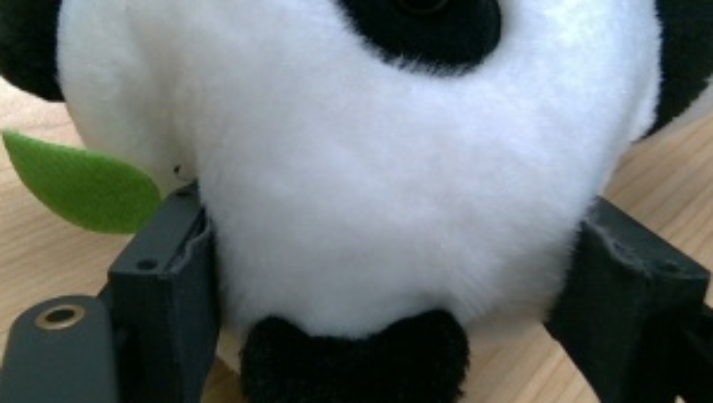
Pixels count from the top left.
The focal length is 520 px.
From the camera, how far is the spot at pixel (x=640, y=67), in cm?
That's 9.4 centimeters.
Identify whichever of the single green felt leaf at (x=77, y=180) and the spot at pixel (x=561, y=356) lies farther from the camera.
The farther one is the spot at pixel (x=561, y=356).
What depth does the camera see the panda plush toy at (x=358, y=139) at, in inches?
Roughly 3.3 inches.
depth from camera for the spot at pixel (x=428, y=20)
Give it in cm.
Looks like 8.5 centimeters.
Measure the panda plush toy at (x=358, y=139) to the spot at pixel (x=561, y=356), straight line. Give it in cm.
My estimate is 10.8 centimeters.
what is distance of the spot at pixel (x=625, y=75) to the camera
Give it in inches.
3.6 inches from the camera.
